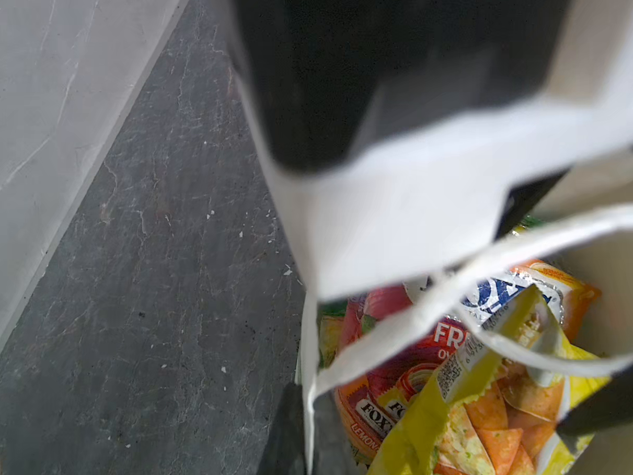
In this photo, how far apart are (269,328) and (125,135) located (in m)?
0.37

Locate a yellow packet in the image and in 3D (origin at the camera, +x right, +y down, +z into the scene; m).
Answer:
(485, 445), at (0.065, 0.075, 0.146)

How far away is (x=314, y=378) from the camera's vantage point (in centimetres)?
9.5

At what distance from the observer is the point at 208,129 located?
1.603 ft

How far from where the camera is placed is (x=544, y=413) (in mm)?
145

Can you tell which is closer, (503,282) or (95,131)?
(503,282)

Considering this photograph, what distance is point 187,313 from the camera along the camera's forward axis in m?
0.40

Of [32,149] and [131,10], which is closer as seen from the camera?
[32,149]

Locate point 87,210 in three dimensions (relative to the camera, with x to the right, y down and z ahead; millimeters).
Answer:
(-322, -37, 482)

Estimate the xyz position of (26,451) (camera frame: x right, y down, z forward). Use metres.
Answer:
(-0.307, 0.209, 0.384)

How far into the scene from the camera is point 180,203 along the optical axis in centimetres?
45.3

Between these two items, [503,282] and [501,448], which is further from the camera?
[503,282]

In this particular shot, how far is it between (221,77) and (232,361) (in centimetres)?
38.4

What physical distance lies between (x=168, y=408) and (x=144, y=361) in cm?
5.6

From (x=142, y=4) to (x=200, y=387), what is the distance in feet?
1.89

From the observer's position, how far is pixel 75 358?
40.8cm

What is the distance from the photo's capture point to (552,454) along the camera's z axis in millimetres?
149

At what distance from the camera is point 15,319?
17.45 inches
